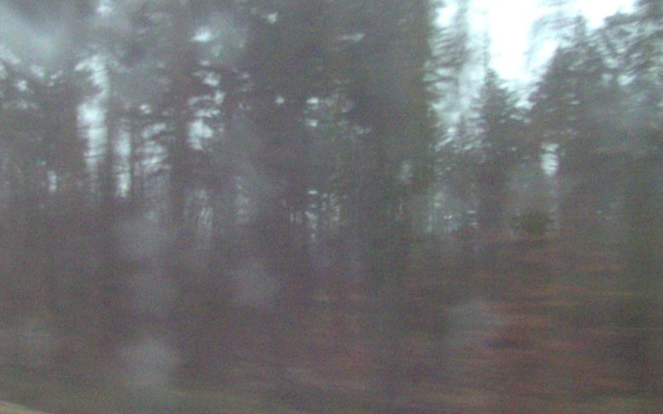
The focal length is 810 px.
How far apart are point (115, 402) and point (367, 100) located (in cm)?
2870

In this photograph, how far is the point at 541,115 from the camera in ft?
57.4

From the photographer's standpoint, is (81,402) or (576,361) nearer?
(81,402)

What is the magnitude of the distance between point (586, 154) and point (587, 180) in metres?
1.11

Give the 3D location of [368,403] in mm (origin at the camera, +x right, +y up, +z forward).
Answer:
(1018, -5473, 23484)

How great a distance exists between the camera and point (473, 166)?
15878 millimetres

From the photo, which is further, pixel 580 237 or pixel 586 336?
pixel 580 237

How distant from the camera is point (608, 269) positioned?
55.3 feet

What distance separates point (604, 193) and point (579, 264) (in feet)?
8.18

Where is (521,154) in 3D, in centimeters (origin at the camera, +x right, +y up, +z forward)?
(387, 104, 1791)

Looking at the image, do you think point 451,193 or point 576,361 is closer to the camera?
point 451,193

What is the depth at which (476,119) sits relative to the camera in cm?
1572

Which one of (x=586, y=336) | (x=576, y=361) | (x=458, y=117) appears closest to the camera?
(x=458, y=117)

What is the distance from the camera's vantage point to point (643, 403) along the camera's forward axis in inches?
900

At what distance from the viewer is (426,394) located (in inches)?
1015

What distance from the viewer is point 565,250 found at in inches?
706

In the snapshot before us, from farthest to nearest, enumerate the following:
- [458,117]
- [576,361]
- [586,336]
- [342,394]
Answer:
[342,394] > [576,361] > [586,336] > [458,117]

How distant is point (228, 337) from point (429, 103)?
14855 millimetres

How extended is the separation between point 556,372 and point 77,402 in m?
9.62

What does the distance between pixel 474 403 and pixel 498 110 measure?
15.2 metres

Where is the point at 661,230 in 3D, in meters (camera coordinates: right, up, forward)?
(7.00, -0.54, 18.92)

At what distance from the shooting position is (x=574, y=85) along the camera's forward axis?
18916 mm

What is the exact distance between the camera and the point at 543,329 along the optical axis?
18.3 m
